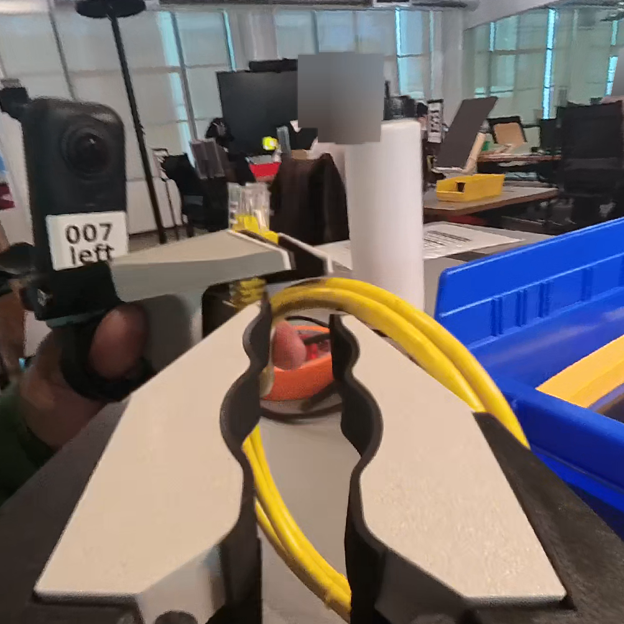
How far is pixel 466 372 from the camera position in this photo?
13.8cm

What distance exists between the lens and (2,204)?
8.886 ft

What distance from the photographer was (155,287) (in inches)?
6.38

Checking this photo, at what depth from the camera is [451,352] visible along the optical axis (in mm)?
139

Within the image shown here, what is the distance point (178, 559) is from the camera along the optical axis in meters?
0.06

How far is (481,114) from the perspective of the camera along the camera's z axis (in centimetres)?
300.5

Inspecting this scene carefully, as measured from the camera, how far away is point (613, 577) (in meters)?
0.06
